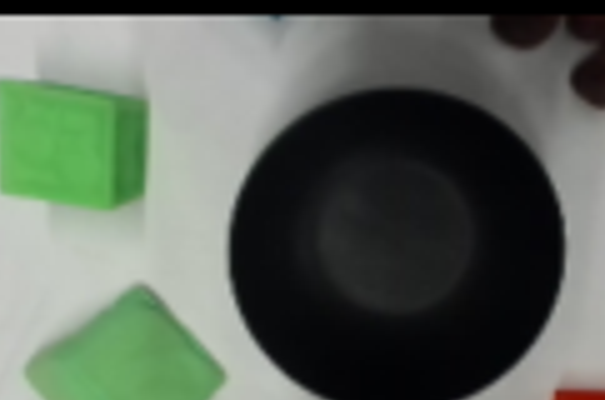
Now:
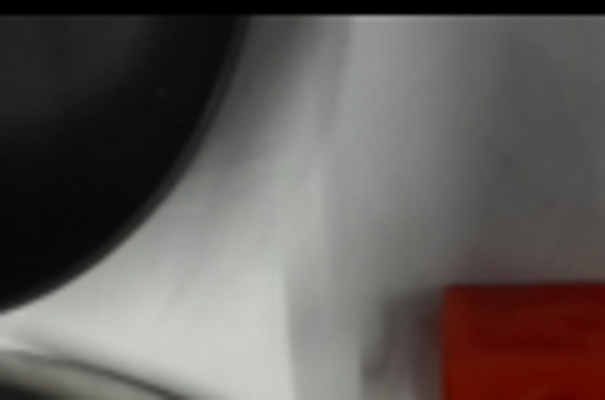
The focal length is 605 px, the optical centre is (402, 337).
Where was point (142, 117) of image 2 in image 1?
[445, 326]
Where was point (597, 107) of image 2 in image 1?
out of view
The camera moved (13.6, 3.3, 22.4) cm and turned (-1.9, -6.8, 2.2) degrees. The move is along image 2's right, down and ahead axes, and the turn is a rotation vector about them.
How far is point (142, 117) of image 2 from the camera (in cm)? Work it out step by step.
Same point in image 1: (445, 326)
Lens distortion: small
Without the rotation = (445, 326) rotated by (1.9, 6.8, -2.2) degrees = (517, 302)
Shift in x = 517 - 142 = 375 px
Pixels from centre = 517 - 402 = 115 px
Depth = (focal length * move right - pixels from centre * move ahead) / shift = (605 * 13.6 - 115 * 22.4) / 375 = (8228 - 2576) / 375 = 5652 / 375 = 15.1 cm
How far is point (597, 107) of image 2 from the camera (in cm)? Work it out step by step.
Same point in image 1: out of view, so can't triangulate
Depth ≈ 15.5 cm
